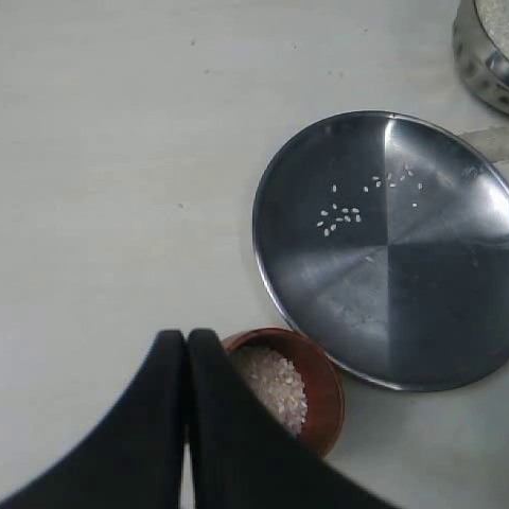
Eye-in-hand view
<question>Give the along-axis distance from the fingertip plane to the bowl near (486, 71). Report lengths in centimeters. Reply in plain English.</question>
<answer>Around 30.2 cm forward.</answer>
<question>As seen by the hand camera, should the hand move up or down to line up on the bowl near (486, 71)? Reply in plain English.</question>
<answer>Up, as the camera sees it.</answer>
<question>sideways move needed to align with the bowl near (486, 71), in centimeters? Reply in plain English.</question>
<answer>Should be 22.3 cm to the right.</answer>
